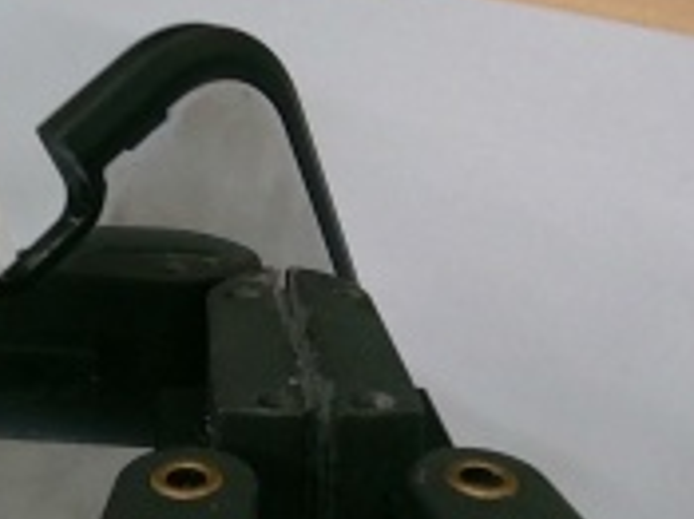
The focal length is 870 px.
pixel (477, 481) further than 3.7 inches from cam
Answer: no
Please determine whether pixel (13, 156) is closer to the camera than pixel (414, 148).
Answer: no
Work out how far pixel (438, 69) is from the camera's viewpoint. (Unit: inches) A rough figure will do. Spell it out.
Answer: fourteen inches
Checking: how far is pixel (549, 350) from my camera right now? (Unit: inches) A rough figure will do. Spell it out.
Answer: ten inches
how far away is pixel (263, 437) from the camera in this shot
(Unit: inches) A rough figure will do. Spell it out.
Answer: three inches
